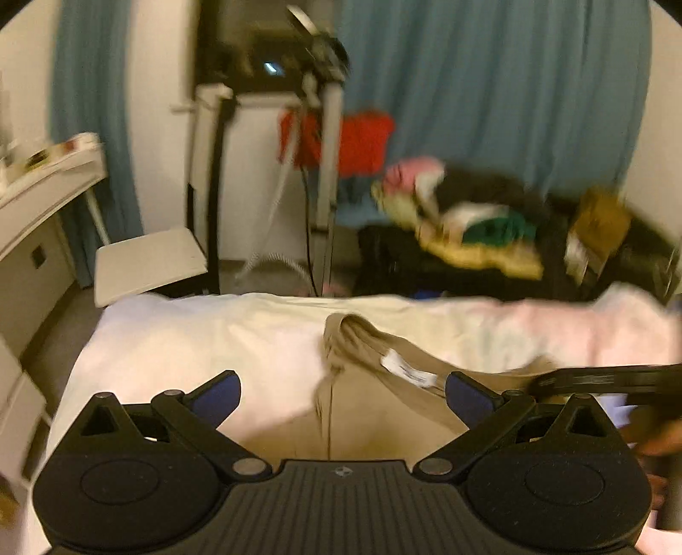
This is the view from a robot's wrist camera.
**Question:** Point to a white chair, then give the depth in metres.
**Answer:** x=149, y=260, 0.940m

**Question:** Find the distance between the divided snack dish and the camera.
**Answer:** No divided snack dish in this image.

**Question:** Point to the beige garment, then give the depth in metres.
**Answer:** x=362, y=409, 0.262m

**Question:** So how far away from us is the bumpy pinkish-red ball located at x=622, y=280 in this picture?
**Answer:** Bumpy pinkish-red ball not found.

